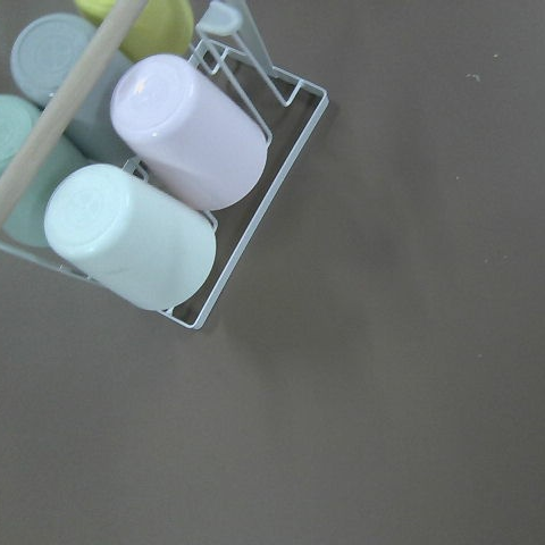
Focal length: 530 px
The estimated depth of the cup located at <204, 148> from the camera is 315 mm.
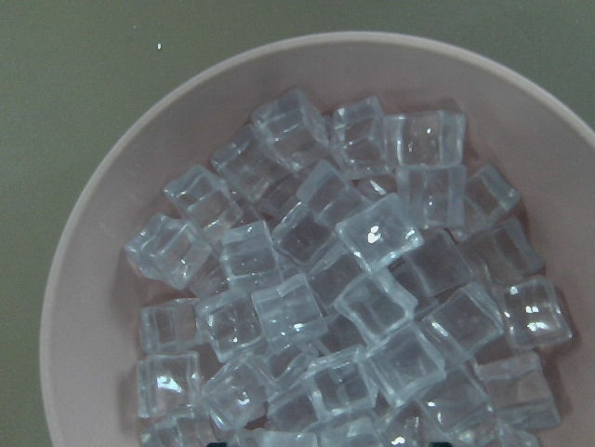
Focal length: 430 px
The estimated depth of the ice located at <168, 379> from the camera is 173 mm.
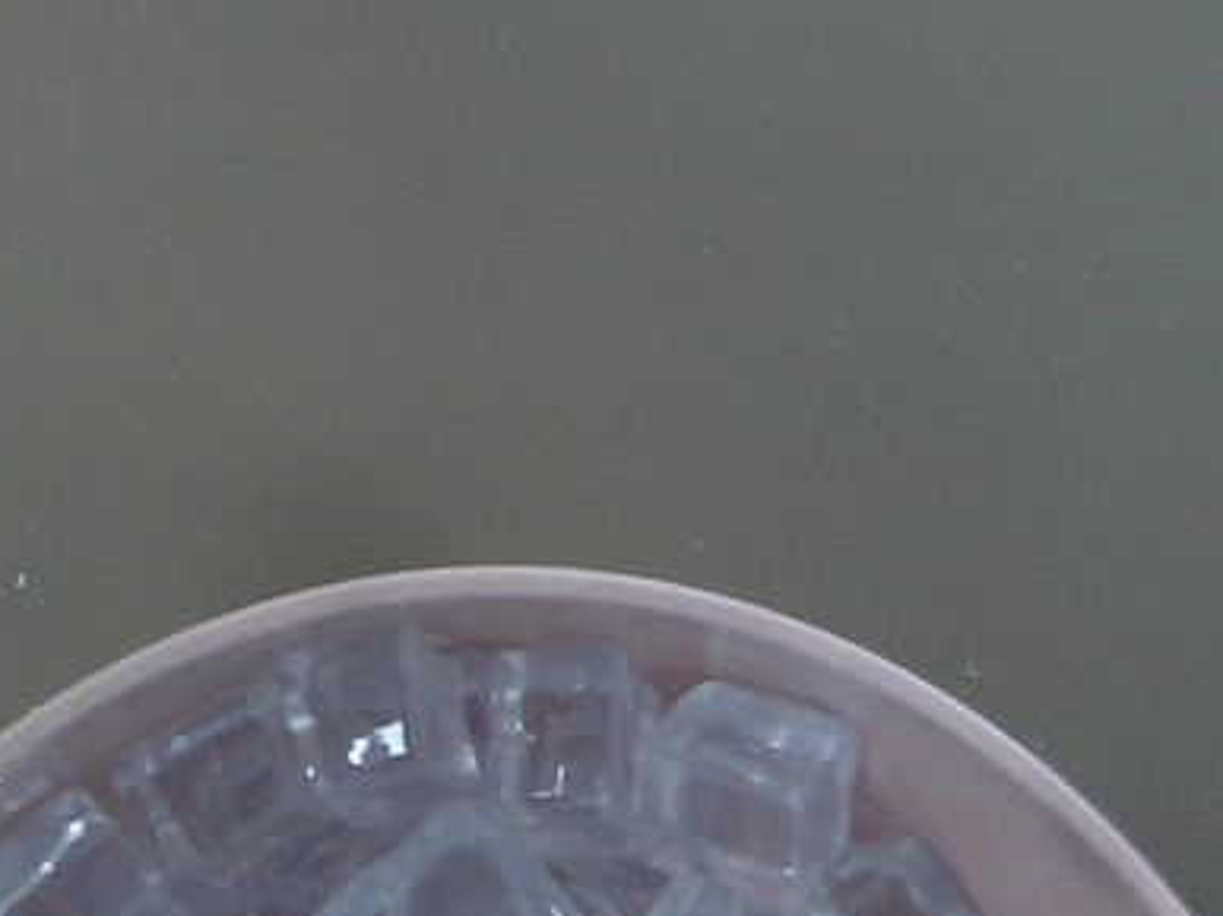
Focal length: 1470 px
The estimated depth of the ice located at <746, 771> from the camera is 198 mm.
